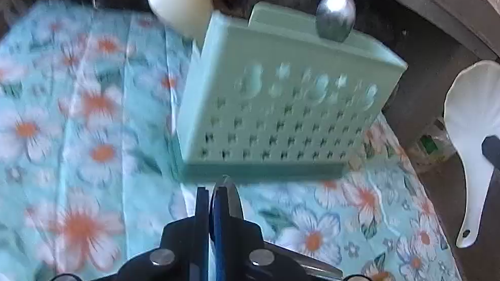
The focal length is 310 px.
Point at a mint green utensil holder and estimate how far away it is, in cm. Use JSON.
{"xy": [287, 97], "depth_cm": 23.0}
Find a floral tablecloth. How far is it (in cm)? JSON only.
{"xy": [59, 153], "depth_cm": 23.0}
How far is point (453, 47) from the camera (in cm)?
54.3
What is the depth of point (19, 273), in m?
0.151
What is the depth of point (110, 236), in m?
0.202
